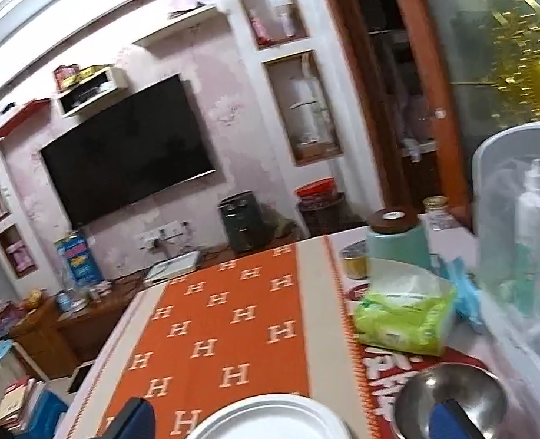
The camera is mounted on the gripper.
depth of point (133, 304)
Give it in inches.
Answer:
The camera is 36.1in from point (133, 304).
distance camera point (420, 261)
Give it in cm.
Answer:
It's about 53.0cm away.
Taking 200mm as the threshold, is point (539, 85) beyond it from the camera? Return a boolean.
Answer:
True
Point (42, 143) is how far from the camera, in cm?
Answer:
Somewhere near 208.8cm.
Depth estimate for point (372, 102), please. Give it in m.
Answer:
About 1.419m.
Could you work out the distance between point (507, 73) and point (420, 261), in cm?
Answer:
It comes to 34.3cm.
